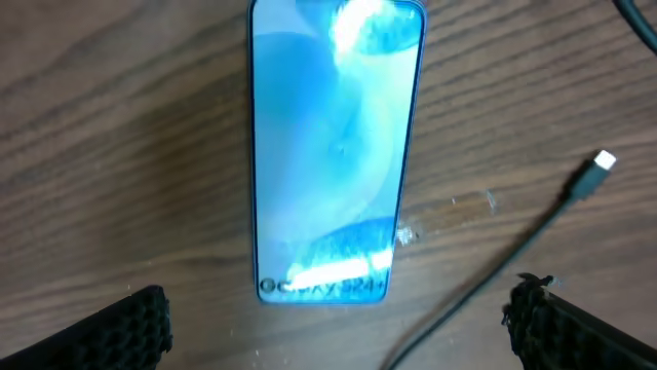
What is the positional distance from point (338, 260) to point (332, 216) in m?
0.027

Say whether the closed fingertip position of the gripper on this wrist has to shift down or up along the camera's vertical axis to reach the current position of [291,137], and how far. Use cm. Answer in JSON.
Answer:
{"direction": "up", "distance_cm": 5.6}

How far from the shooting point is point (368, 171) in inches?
6.53

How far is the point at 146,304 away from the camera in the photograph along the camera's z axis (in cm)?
8.0

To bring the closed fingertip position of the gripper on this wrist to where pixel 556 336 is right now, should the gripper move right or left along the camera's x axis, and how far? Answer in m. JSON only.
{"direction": "right", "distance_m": 0.054}

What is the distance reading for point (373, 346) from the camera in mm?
221

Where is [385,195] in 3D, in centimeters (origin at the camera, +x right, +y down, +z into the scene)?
(2.9, 0.5, 17.2)

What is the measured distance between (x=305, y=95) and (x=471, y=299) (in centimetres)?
16.6

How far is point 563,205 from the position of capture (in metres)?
0.191

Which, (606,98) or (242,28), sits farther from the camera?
(606,98)

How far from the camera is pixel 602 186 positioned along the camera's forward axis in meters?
0.192

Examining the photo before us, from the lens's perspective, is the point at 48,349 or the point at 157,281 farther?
the point at 157,281

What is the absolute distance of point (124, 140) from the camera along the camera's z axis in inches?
6.22

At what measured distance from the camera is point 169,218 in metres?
0.175

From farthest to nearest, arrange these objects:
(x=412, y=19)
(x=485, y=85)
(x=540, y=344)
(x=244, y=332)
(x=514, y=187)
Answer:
1. (x=244, y=332)
2. (x=514, y=187)
3. (x=485, y=85)
4. (x=412, y=19)
5. (x=540, y=344)

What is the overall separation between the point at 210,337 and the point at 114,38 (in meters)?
0.171

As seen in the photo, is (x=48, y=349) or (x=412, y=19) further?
(x=412, y=19)

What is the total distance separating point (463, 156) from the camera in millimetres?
177

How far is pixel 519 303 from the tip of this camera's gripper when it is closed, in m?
0.054

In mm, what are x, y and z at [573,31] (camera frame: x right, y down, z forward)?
(117, -74, 158)

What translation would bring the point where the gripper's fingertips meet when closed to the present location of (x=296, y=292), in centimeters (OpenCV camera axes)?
(-1.8, 2.7, 9.4)

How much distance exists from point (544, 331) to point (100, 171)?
0.620ft

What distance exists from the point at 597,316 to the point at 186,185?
0.926 ft

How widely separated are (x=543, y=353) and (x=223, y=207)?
0.146 metres

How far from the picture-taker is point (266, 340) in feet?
0.693

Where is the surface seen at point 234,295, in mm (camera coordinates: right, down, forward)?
(-56, 65, 196)

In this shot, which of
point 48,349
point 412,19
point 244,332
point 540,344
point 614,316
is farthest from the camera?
point 614,316
